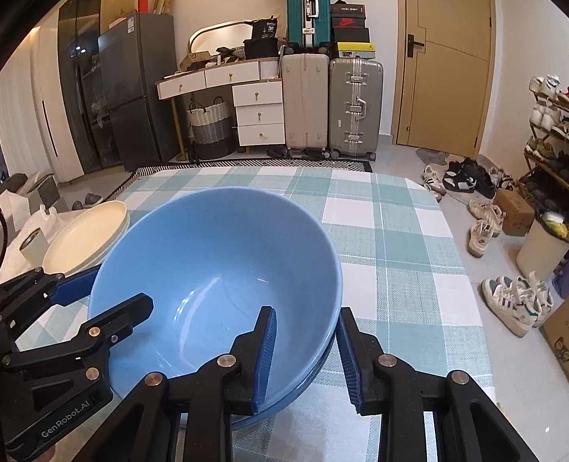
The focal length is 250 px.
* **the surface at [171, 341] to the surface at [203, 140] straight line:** 212 cm.
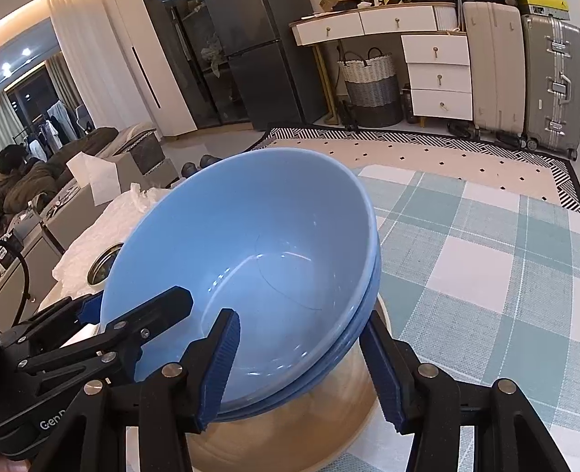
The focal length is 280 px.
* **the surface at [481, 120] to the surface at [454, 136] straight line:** 21 cm.
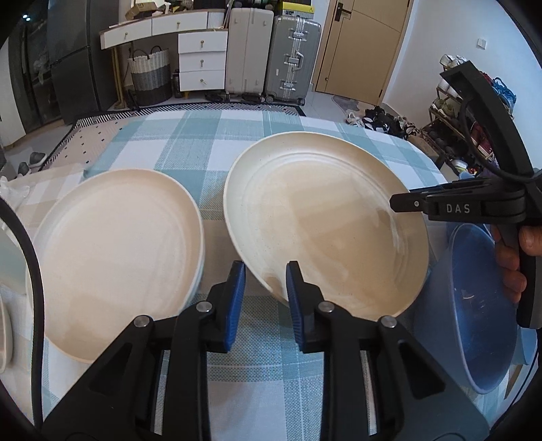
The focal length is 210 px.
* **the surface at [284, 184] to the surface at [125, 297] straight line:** 20 cm.
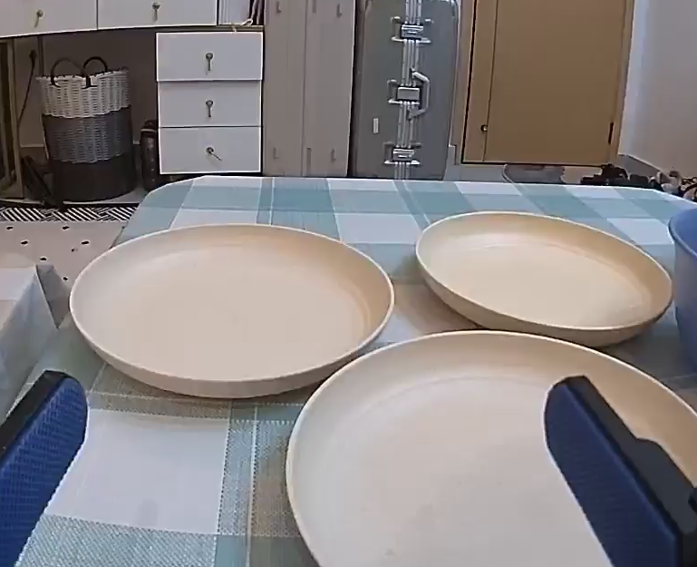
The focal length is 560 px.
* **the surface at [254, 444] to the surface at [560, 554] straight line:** 17 cm.
